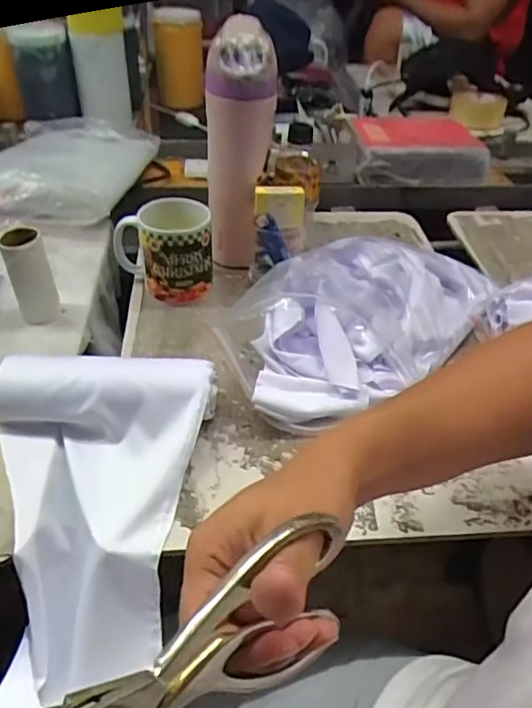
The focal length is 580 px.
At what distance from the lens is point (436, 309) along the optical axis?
24.25 inches

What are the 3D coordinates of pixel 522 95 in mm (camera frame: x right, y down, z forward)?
(547, -553, 1234)

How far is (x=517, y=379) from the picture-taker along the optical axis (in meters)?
0.372

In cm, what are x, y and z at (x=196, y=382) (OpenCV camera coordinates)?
(-6.2, 2.5, 51.8)

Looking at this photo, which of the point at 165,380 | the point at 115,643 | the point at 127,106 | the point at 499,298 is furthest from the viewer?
the point at 127,106

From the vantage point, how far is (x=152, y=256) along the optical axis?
0.654 m

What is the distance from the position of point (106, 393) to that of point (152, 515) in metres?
0.118

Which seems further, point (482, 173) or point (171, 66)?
point (171, 66)

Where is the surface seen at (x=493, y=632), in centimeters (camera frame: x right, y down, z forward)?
(47.4, 58.0, 120.3)

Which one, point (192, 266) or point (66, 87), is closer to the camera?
point (192, 266)

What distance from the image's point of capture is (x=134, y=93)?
1139mm

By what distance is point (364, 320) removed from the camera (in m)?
0.561

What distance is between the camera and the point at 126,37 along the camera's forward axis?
1.074 meters

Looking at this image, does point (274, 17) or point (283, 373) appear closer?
point (283, 373)

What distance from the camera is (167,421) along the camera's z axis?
1.660 feet

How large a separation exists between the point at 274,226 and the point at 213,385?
0.787ft

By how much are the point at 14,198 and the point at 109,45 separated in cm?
41.9

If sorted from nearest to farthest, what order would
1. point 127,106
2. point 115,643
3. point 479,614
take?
point 115,643
point 127,106
point 479,614

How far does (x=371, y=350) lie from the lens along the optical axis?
0.564 metres

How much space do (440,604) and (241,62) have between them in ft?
3.617

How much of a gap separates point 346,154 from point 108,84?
18.85 inches

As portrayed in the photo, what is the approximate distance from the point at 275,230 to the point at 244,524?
472mm

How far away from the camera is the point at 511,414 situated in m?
0.372
